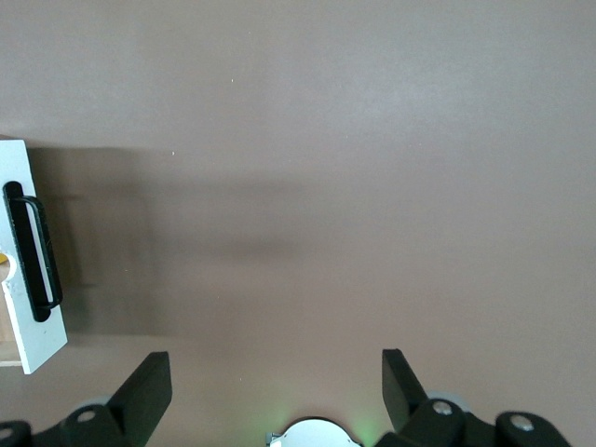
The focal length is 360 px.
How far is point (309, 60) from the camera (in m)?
0.543
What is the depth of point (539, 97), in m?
0.527
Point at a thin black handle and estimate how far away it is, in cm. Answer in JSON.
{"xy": [17, 202], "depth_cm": 47.2}
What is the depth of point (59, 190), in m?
0.637
